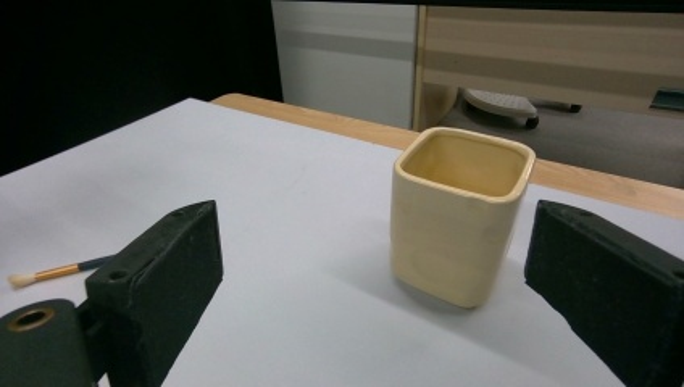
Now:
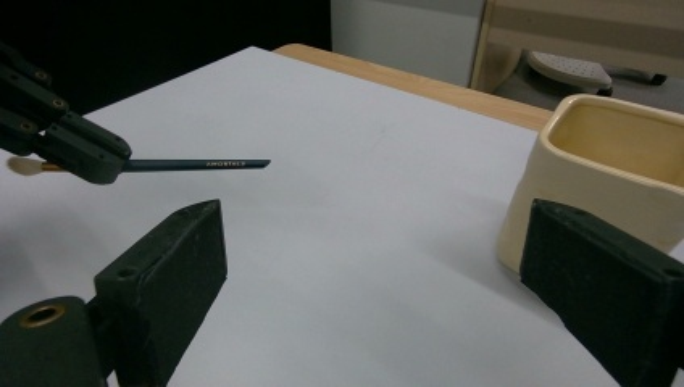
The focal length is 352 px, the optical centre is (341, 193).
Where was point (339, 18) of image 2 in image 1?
[287, 67]
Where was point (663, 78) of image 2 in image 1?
[579, 106]
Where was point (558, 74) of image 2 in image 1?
[492, 107]
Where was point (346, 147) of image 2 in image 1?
[268, 186]
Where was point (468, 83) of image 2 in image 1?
[411, 119]
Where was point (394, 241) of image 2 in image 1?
[303, 267]
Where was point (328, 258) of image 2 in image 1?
[240, 289]
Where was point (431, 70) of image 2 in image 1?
[376, 109]
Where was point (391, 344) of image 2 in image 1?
[290, 360]
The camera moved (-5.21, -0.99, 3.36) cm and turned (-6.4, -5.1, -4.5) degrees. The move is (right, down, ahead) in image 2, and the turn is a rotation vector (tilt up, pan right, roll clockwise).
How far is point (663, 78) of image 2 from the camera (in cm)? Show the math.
Match in image 1: (579, 106)
Lens distortion: small
Corrected for the turn = (579, 106) rotated by (6.4, 5.1, 4.5) degrees = (646, 78)
Shift in x = 646 - 663 = -17 px
Pixels from centre = 646 - 341 = 305 px
Depth = (focal length * move right - pixels from centre * move ahead) / shift = (352 * (-5.21) - 305 * 3.36) / (-17) = (-1833.92 - 1024.8) / (-17) = -2858.72 / (-17) = 168.2 cm
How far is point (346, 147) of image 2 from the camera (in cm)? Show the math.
Match in image 1: (268, 186)
Lens distortion: small
Corrected for the turn = (268, 186) rotated by (6.4, 5.1, 4.5) degrees = (302, 142)
Shift in x = 302 - 346 = -44 px
Pixels from centre = 302 - 341 = -39 px
Depth = (focal length * move right - pixels from centre * move ahead) / shift = (352 * (-5.21) - (-39) * 3.36) / (-44) = (-1833.92 - (-131.04)) / (-44) = -1702.88 / (-44) = 38.7 cm
